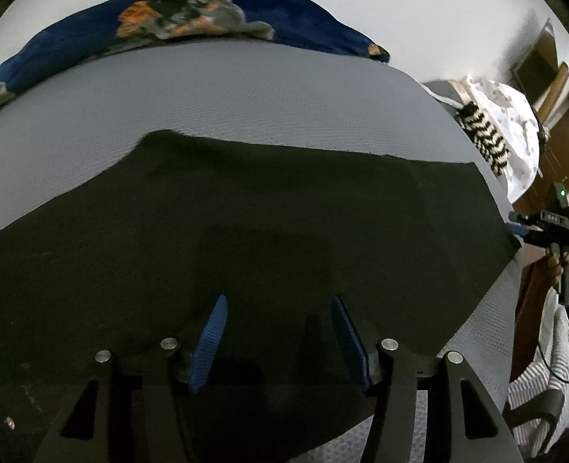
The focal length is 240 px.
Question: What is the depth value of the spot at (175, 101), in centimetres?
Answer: 20.6 cm.

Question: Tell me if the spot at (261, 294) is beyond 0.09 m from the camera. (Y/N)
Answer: Y.

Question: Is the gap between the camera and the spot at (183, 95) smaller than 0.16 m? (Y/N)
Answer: N.

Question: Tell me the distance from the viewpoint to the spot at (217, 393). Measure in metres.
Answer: 0.100 m.

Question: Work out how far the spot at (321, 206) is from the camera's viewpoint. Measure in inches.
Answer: 7.1 in.

